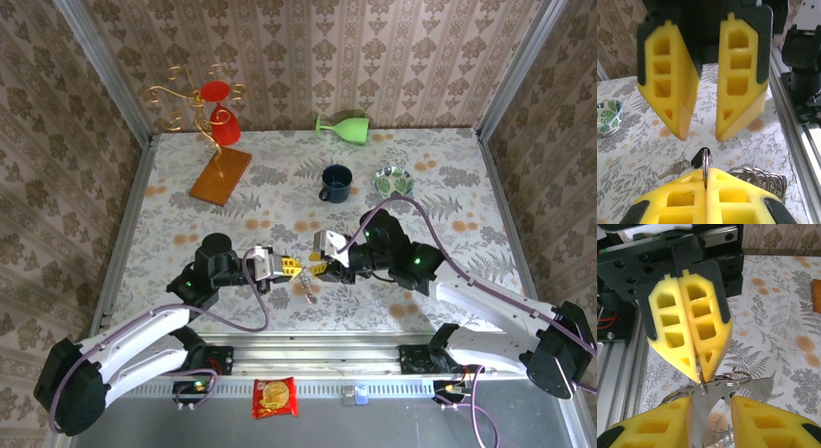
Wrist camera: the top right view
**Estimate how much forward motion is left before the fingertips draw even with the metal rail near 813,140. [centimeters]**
20.3

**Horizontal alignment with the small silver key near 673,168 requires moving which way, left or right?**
left

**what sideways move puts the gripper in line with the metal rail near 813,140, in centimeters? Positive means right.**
19.7

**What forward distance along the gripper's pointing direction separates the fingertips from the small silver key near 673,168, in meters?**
0.193

